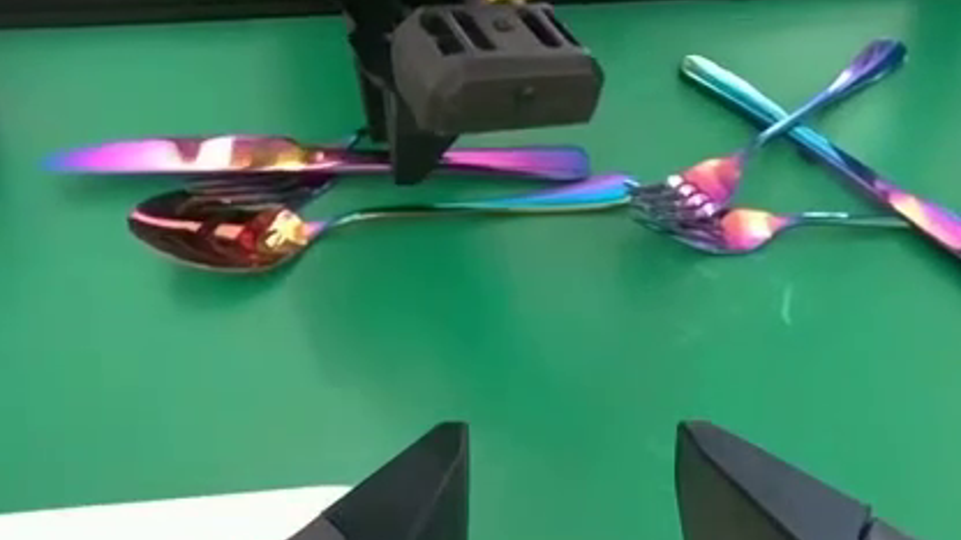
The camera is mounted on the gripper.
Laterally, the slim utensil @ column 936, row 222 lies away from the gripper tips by 166 millimeters right.
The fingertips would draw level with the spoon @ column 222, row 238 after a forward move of 185 millimeters.
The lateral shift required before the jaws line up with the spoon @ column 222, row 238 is 123 millimeters left.
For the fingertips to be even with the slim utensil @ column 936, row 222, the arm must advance 214 millimeters.
